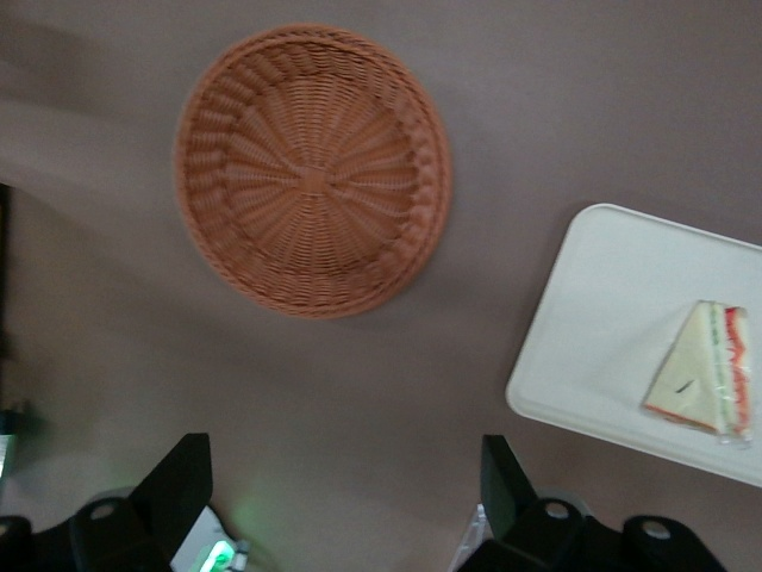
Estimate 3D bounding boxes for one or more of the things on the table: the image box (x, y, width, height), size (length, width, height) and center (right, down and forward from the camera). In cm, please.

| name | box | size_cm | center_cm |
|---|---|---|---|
| brown wicker basket | [175, 25, 276, 293] | [28.1, 27.9, 6.0] | [-7.1, -11.1, 49.7] |

